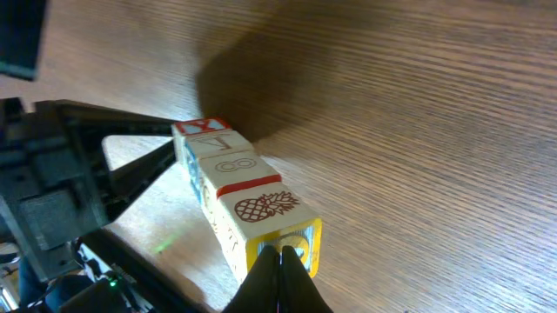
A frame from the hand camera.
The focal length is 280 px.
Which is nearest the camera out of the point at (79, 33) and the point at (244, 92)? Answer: point at (244, 92)
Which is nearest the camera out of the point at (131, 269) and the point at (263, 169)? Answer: point at (263, 169)
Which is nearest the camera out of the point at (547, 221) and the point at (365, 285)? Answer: point at (547, 221)
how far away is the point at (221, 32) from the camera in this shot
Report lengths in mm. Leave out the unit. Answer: 171
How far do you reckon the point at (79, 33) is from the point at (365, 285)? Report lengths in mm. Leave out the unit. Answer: 320
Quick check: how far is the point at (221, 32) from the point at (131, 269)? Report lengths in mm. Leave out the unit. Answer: 327
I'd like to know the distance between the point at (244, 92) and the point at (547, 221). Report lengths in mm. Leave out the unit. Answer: 159
